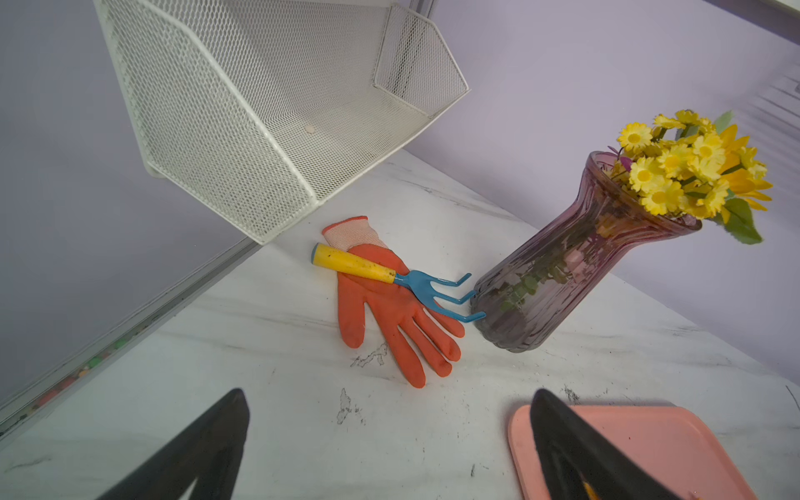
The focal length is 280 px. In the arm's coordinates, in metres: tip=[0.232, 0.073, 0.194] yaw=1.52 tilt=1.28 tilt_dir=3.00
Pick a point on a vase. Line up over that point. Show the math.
Vase: pixel (534, 287)
Where the gripper would land: (320, 489)
Offset right in the picture ≈ 0.181 m
Offset up in the picture ≈ 0.149 m
Picture right, in the arm's axes = (cos(yaw), sin(yaw)) = (cos(1.52), sin(1.52)) = (0.051, 0.999)
Picture up, in the arm's axes = (-sin(yaw), cos(yaw)) = (-0.999, 0.051)
Move = offset right × picture right + offset up × picture up = 0.181 × (0.051, 0.999) + 0.149 × (-0.999, 0.051) = (-0.140, 0.188) m
Target = tip + move = (0.232, 0.073) + (-0.140, 0.188) = (0.092, 0.261) m
Distance to move = √((-0.140)² + 0.188²) = 0.234 m
Lined up before the move (within 0.02 m)? 0.234 ≥ 0.02, so no
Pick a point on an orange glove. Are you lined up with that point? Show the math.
Orange glove: pixel (393, 303)
Where the gripper would land: (320, 489)
Offset right in the picture ≈ 0.050 m
Offset up in the picture ≈ 0.156 m
Picture right, in the arm's axes = (cos(yaw), sin(yaw)) = (cos(1.52), sin(1.52)) = (0.051, 0.999)
Picture up, in the arm's axes = (-sin(yaw), cos(yaw)) = (-0.999, 0.051)
Move = offset right × picture right + offset up × picture up = 0.050 × (0.051, 0.999) + 0.156 × (-0.999, 0.051) = (-0.153, 0.058) m
Target = tip + move = (0.232, 0.073) + (-0.153, 0.058) = (0.079, 0.131) m
Distance to move = √((-0.153)² + 0.058²) = 0.164 m
Lined up (within 0.02 m)? 0.164 ≥ 0.02, so no
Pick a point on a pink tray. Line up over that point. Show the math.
Pink tray: pixel (662, 436)
Where the gripper would land: (320, 489)
Offset right in the picture ≈ 0.402 m
Offset up in the picture ≈ 0.062 m
Picture right, in the arm's axes = (cos(yaw), sin(yaw)) = (cos(1.52), sin(1.52)) = (0.051, 0.999)
Picture up, in the arm's axes = (-sin(yaw), cos(yaw)) = (-0.999, 0.051)
Move = offset right × picture right + offset up × picture up = 0.402 × (0.051, 0.999) + 0.062 × (-0.999, 0.051) = (-0.041, 0.405) m
Target = tip + move = (0.232, 0.073) + (-0.041, 0.405) = (0.191, 0.478) m
Distance to move = √((-0.041)² + 0.405²) = 0.407 m
Lined up before the move (within 0.02 m)? 0.407 ≥ 0.02, so no
